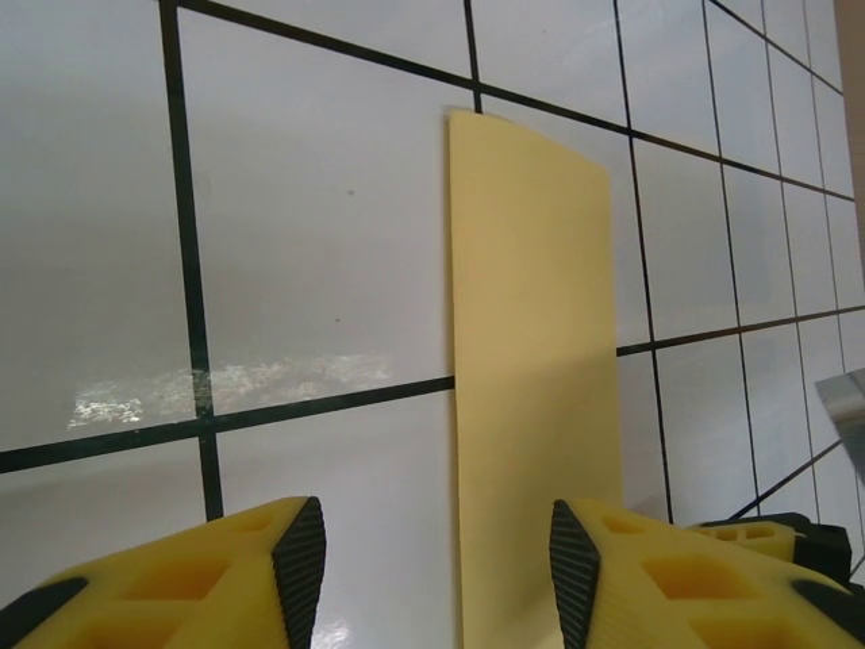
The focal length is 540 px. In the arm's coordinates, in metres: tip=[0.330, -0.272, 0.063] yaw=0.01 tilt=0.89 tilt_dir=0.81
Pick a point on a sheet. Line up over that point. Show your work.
Sheet: pixel (539, 379)
Where the gripper would land: (298, 484)
Error right in the image: about 0.093 m
Error up in the image: about 0.028 m
Image right, in the arm's axes = (cos(yaw), sin(yaw)) = (cos(0.01), sin(0.01)) = (1.000, 0.010)
Image up, in the arm's axes = (-sin(yaw), cos(yaw)) = (-0.010, 1.000)
Move = error right * image right + error up * image up = 0.093 * (1.000, 0.010) + 0.028 * (-0.010, 1.000) = (0.093, 0.029) m
New position = tip + move = (0.330, -0.272) + (0.093, 0.029) = (0.423, -0.243) m
Length of the move = sqrt(0.093^2 + 0.029^2) = 0.097 m
Lined up before moving (within 0.02 m)? 0.097 >= 0.02, so no
